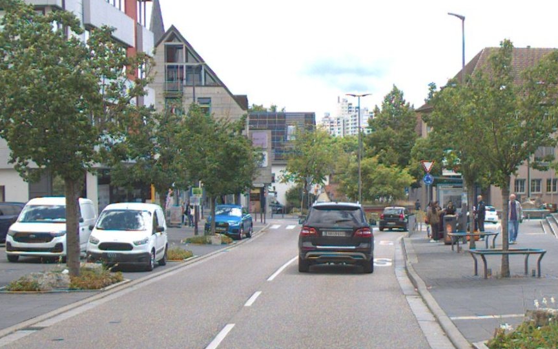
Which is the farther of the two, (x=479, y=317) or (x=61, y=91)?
(x=61, y=91)

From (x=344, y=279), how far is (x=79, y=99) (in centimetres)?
713

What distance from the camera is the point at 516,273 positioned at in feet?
74.7

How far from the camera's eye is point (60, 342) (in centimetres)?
1326

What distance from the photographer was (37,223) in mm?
30662

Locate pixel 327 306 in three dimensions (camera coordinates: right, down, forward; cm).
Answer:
(81, 211, 1738)

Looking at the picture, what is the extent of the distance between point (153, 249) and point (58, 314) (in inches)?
426

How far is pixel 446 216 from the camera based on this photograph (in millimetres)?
38834

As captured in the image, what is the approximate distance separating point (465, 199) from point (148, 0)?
37114 millimetres

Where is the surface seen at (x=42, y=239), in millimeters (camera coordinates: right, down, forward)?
(-6709, 1767, 29922)

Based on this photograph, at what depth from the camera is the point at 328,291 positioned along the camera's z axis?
67.3 feet

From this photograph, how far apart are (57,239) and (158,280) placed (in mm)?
6533

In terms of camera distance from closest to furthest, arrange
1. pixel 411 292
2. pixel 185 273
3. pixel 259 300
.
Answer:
pixel 259 300 < pixel 411 292 < pixel 185 273

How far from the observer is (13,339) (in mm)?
13675

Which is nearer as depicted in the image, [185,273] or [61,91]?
[61,91]

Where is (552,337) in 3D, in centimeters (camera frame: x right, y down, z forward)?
(285, 162, 1069)

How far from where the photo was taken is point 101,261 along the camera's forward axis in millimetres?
22652

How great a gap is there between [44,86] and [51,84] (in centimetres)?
19

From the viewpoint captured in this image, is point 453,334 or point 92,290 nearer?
point 453,334

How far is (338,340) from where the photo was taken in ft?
42.3

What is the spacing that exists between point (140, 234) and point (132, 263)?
81 cm

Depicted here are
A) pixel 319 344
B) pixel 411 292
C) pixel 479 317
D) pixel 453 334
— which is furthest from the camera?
pixel 411 292

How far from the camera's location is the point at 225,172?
4669 centimetres
